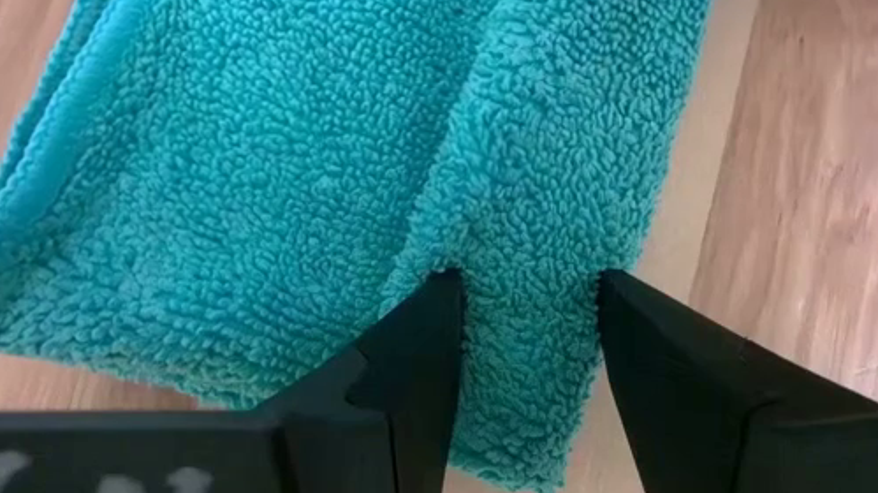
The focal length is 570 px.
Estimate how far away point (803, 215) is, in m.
0.121
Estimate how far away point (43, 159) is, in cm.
10.5
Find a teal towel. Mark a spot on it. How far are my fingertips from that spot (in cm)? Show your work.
Where the fingertips would meet: at (525, 297), depth ~ 11.0 cm
Teal towel: at (525, 289), depth ~ 10.4 cm
Ahead = object depth - fingertip depth = 10.4 - 11.0 = -0.6 cm
Right of the fingertips ~ -0.1 cm
Down from the fingertips ~ -0.2 cm
Straight-line distance = sqrt(ahead**2 + right**2 + down**2) = sqrt((-0.6)**2 + (-0.1)**2 + (-0.2)**2) = 0.6 cm
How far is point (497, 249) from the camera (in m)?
0.105
